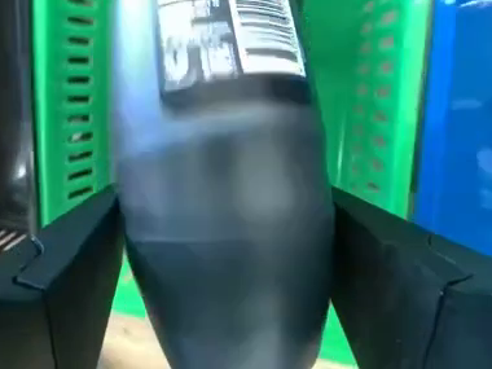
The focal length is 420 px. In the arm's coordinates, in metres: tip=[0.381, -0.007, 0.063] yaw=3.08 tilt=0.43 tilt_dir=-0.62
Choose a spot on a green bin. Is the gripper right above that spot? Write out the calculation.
Green bin: pixel (73, 57)
Where the gripper would land: (226, 208)
Gap right in the image ≈ -0.067 m
Gap up in the image ≈ 0.040 m
Image right, in the arm's axes = (cos(yaw), sin(yaw)) = (cos(3.08), sin(3.08)) = (-0.998, 0.062)
Image up, in the arm's axes = (-sin(yaw), cos(yaw)) = (-0.062, -0.998)
Move = gap right × image right + gap up × image up = -0.067 × (-0.998, 0.062) + 0.040 × (-0.062, -0.998) = (0.064, -0.044) m
Goal = tip + move = (0.381, -0.007) + (0.064, -0.044) = (0.445, -0.051) m
Distance to move = √(0.064² + (-0.044)²) = 0.078 m
Lined up (within 0.02 m)? 0.078 ≥ 0.02, so no
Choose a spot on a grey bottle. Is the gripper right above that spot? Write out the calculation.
Grey bottle: pixel (223, 97)
Where the gripper would land: (226, 208)
Gap right in the image ≈ 0.007 m
Gap up in the image ≈ 0.029 m
Image right, in the arm's axes = (cos(yaw), sin(yaw)) = (cos(3.08), sin(3.08)) = (-0.998, 0.062)
Image up, in the arm's axes = (-sin(yaw), cos(yaw)) = (-0.062, -0.998)
Move = gap right × image right + gap up × image up = 0.007 × (-0.998, 0.062) + 0.029 × (-0.062, -0.998) = (-0.009, -0.029) m
Goal = tip + move = (0.381, -0.007) + (-0.009, -0.029) = (0.372, -0.036) m
Distance to move = √((-0.009)² + (-0.029)²) = 0.030 m
Lined up (within 0.02 m)? 0.030 ≥ 0.02, so no
